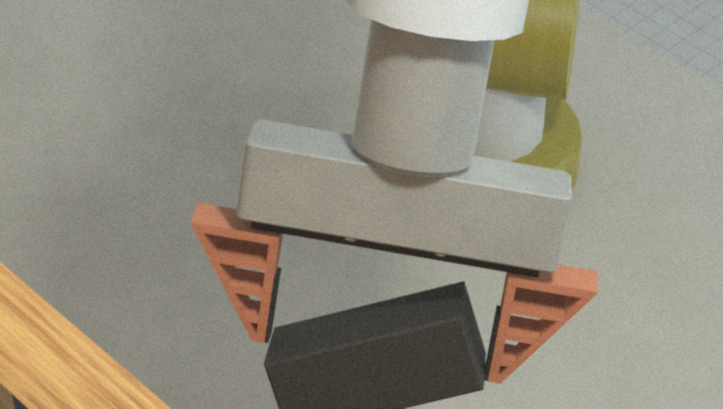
Depth-wise, which is further back, the block at <380, 354> or the surface at <531, 58>? Answer in a sentence. As for the block at <380, 354> and the surface at <531, 58>, the farther away is the surface at <531, 58>.
depth from camera for the surface at <360, 404>
(in centimeters) Answer in a sentence. Along the camera's viewing axis, the surface at <360, 404> is 80.0cm out.
What distance separates the surface at <540, 152> from the camera? (in centimeters) Answer in a sentence. Looking through the camera, the surface at <540, 152> is about 127.9cm away.
What's the depth of the surface at <534, 17> in this frame? (in centimeters) Tell me briefly. The scene depth at the surface at <534, 17> is 119.1cm.
Give me the range from the camera to the surface at <373, 277>. (in centimeters) Answer in a sentence. The estimated depth of the surface at <373, 277> from the camera is 125.3cm.
